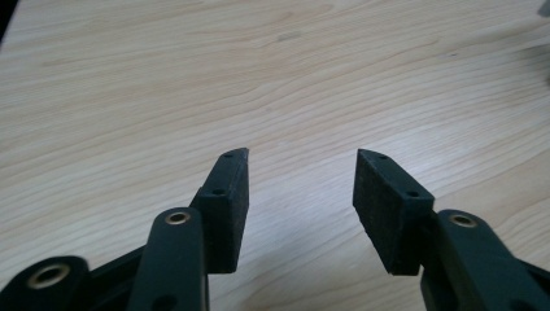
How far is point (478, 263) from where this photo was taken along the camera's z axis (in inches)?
2.15

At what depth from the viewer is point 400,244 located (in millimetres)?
77

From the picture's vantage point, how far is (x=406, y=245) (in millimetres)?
77

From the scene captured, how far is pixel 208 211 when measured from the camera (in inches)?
3.04

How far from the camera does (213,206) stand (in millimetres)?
77

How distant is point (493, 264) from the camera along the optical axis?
5.4 cm
